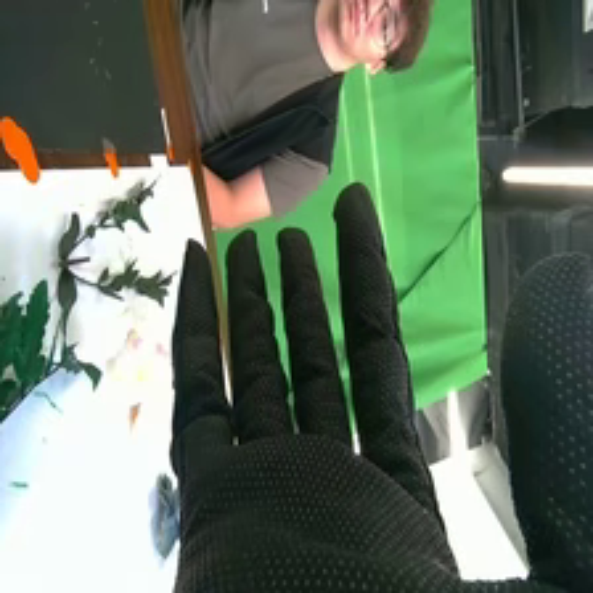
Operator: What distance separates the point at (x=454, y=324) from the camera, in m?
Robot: 1.39 meters.
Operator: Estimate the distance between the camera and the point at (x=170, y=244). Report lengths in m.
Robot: 0.34 meters.
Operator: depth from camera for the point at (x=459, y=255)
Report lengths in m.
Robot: 1.36 meters.
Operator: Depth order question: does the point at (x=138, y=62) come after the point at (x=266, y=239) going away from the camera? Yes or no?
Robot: No.
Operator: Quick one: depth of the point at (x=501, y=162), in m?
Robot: 2.07 meters.
